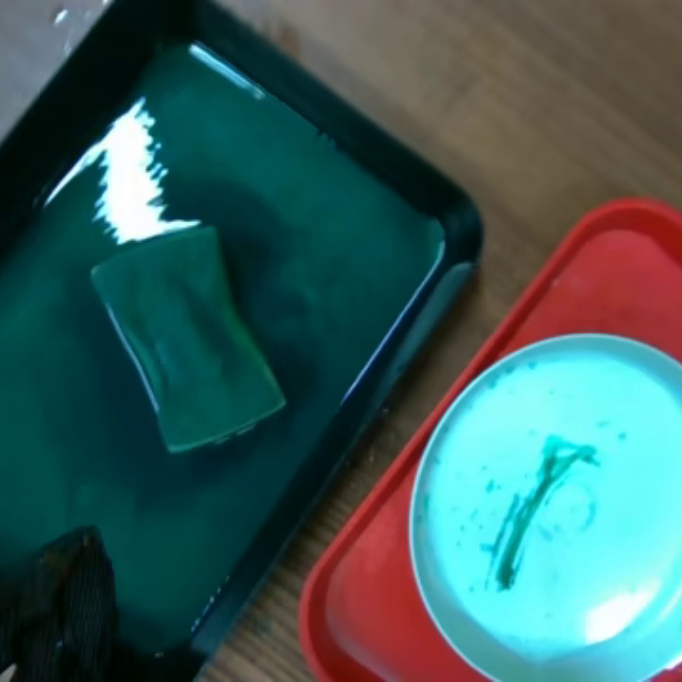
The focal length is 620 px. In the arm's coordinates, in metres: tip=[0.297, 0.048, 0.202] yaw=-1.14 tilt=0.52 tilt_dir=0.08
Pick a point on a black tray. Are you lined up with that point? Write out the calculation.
Black tray: pixel (448, 220)
Where the gripper would land: (320, 423)
Error right in the image: about 0.059 m
Error up in the image: about 0.100 m
Image right, in the arm's axes = (cos(yaw), sin(yaw)) = (cos(-1.14), sin(-1.14)) = (0.418, -0.909)
Image up, in the arm's axes = (-sin(yaw), cos(yaw)) = (0.909, 0.418)
Move = error right * image right + error up * image up = 0.059 * (0.418, -0.909) + 0.100 * (0.909, 0.418) = (0.116, -0.012) m
New position = tip + move = (0.297, 0.048) + (0.116, -0.012) = (0.413, 0.036) m
Length of the move = sqrt(0.116^2 + (-0.012)^2) = 0.117 m
Lined up (within 0.02 m)? 0.117 >= 0.02, so no
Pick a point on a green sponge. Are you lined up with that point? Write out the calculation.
Green sponge: pixel (186, 340)
Where the gripper would land: (320, 423)
Error right in the image: about -0.060 m
Error up in the image: about 0.039 m
Image right, in the arm's axes = (cos(yaw), sin(yaw)) = (cos(-1.14), sin(-1.14)) = (0.418, -0.909)
Image up, in the arm's axes = (-sin(yaw), cos(yaw)) = (0.909, 0.418)
Move = error right * image right + error up * image up = -0.060 * (0.418, -0.909) + 0.039 * (0.909, 0.418) = (0.010, 0.071) m
New position = tip + move = (0.297, 0.048) + (0.010, 0.071) = (0.307, 0.119) m
Length of the move = sqrt(0.010^2 + 0.071^2) = 0.072 m
Lined up (within 0.02 m)? 0.072 >= 0.02, so no
